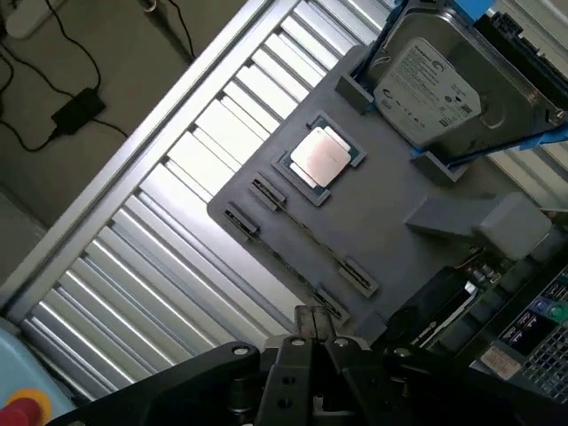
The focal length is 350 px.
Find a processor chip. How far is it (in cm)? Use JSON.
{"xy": [320, 158], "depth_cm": 30.3}
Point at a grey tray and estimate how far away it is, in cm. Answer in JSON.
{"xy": [399, 186], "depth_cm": 31.6}
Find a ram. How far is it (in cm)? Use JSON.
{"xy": [305, 235], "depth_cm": 31.9}
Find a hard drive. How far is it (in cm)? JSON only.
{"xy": [430, 85], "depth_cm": 22.0}
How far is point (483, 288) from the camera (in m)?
0.245
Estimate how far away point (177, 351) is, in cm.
33.5
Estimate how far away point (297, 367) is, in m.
0.090
